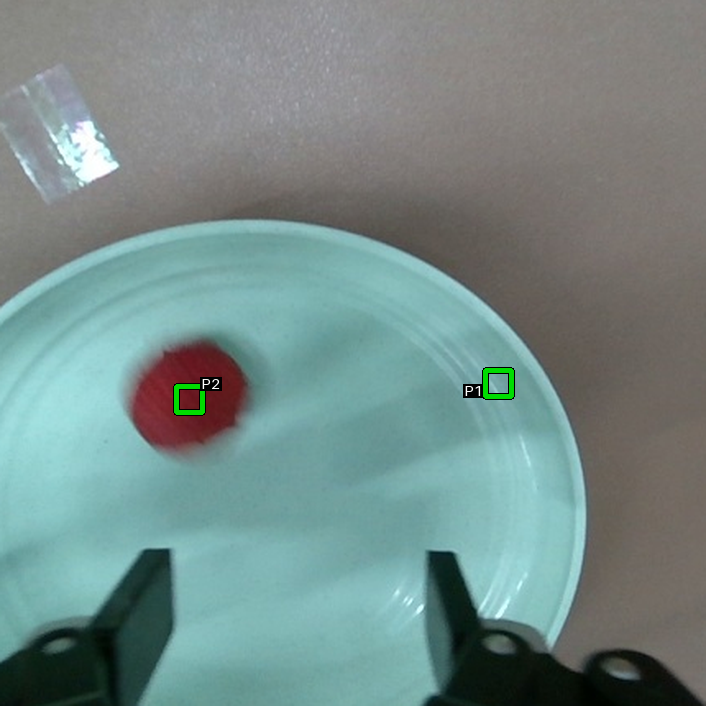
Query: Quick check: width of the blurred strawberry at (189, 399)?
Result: about 32 mm
